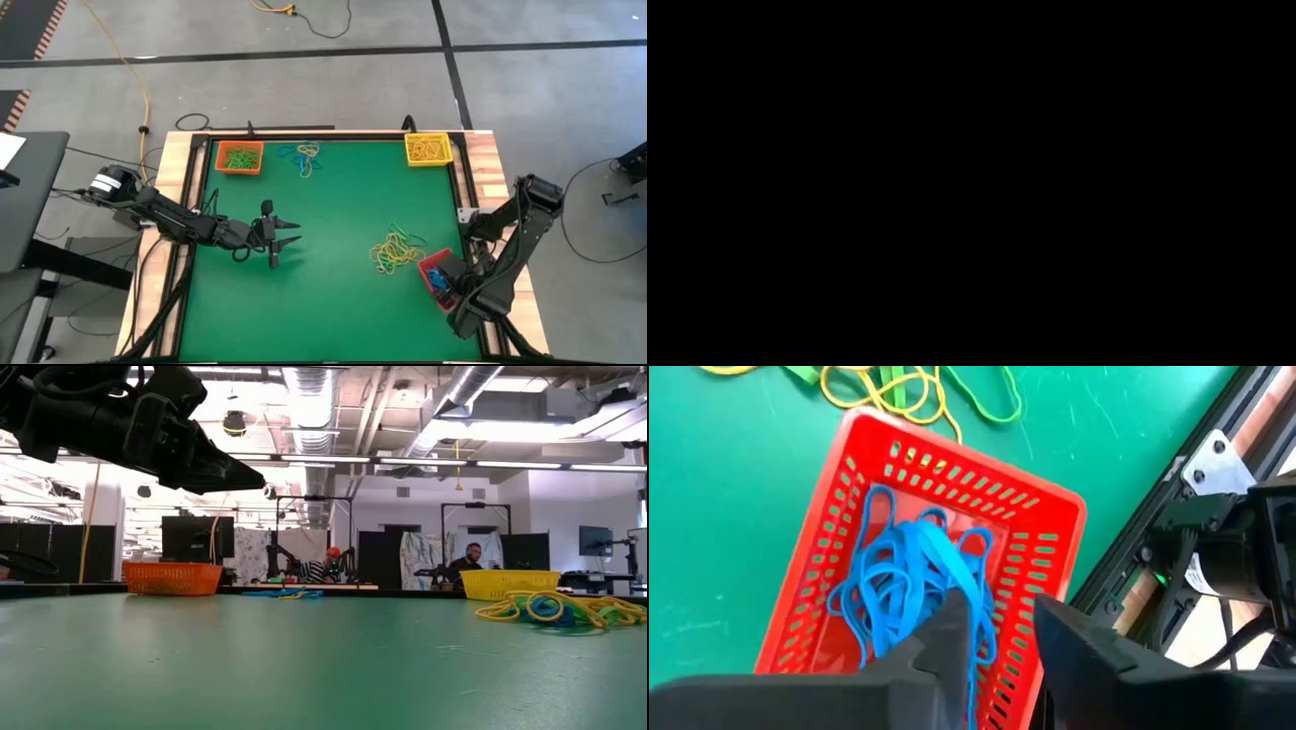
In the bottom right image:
Question: Tell me the end-effector-frame translation to the red plastic basket at [1038, 518].
Answer: Right by 21 millimetres, up by 11 millimetres and forward by 67 millimetres.

